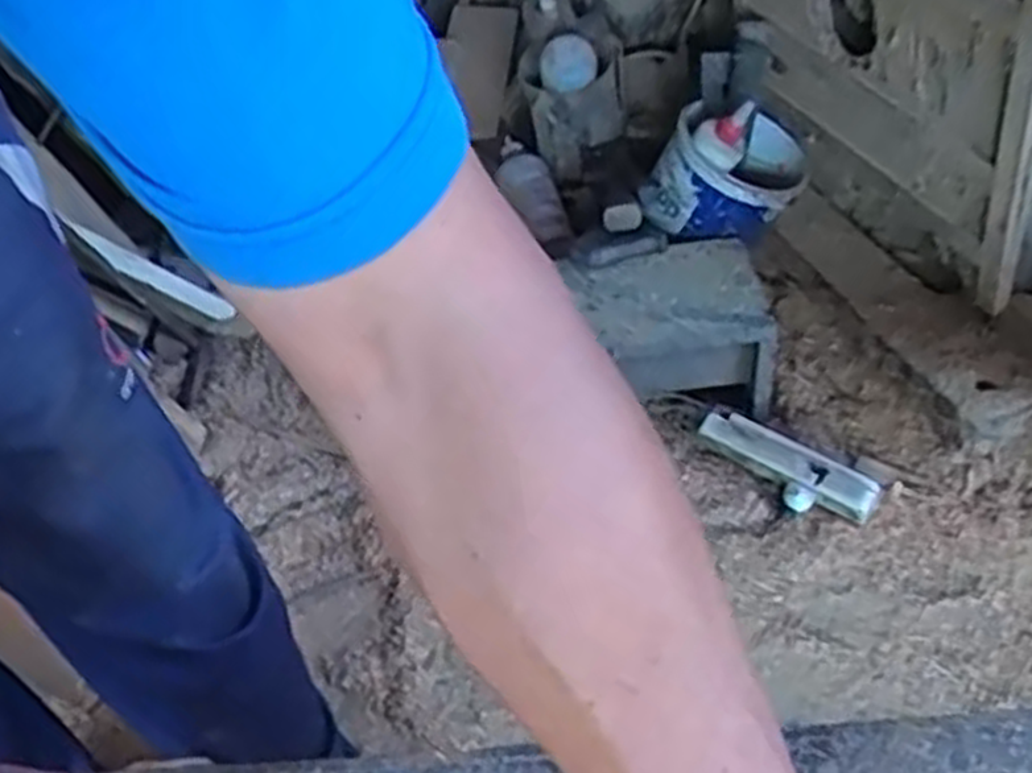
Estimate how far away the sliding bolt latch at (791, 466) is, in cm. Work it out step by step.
Endpoints: (698, 429), (872, 513)
Real size: about 22.1 cm
Apparent size = sqrt((872 - 698)^2 + (513 - 429)^2) = 193 px
Focal length: about 1020 px
Depth = focal length * real size / apparent size = 1020 * 22.1 / 193 = 116.8 cm
